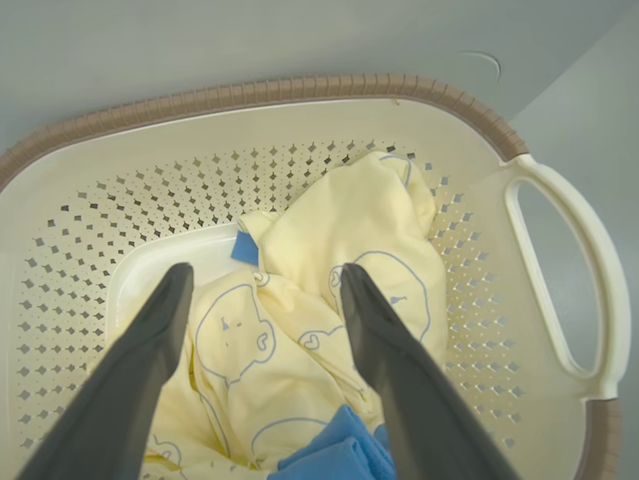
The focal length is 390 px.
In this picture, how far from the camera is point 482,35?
approximately 22.2 centimeters
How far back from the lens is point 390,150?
approximately 26.6 centimeters
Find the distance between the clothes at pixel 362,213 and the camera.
approximately 27.2 centimeters
